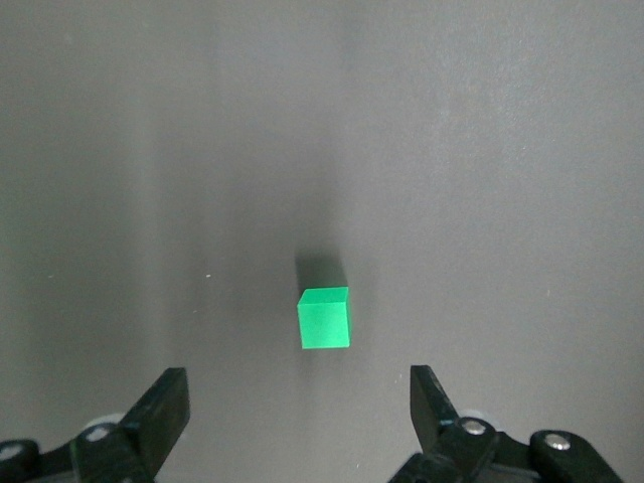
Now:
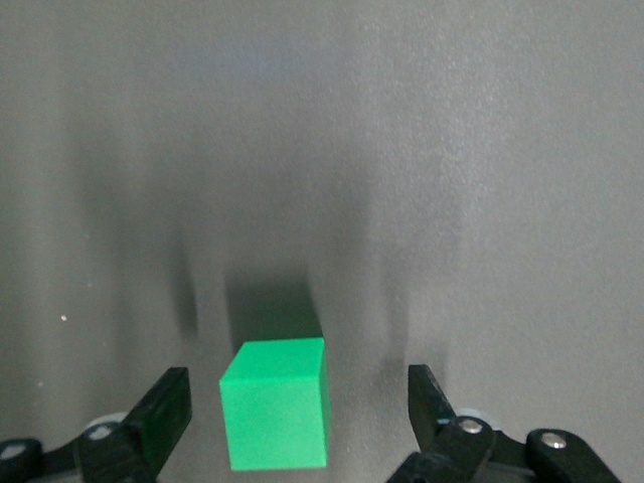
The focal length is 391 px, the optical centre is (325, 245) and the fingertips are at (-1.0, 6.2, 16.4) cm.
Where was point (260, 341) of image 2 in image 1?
[314, 288]
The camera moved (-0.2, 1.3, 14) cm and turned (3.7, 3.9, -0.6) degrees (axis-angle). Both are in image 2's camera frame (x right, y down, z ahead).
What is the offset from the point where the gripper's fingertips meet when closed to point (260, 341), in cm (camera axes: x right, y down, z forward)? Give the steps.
Match in image 1: (314, 288)
Lens distortion: small
Without the rotation = (314, 288) rotated by (-3.7, -3.9, 0.6) degrees = (286, 314)
Parallax in y = 314 - 341 = -27 px
Pixels from centre = 314 - 245 = 69 px
Depth = (focal length * move down - pixels from centre * move ahead) / parallax = (391 * 1.3 - 69 * 14) / (-27) = (508.3 - 966) / (-27) = -457.7 / (-27) = 17.0 cm
Right of the camera = (x - centre x) * depth / focal length = (260 - 325) * 17.0 / 391 = -2.8 cm
Down from the camera = (y - centre y) * depth / focal length = (341 - 245) * 17.0 / 391 = 4.2 cm
From the fingertips = (right, down, depth) - fingertips = (-2.8, 4.2, 17.0) - (-1.0, 6.2, 16.4) = (-1.8, -2.0, 0.6) cm
If I closed now, would that point be between the fingertips? no
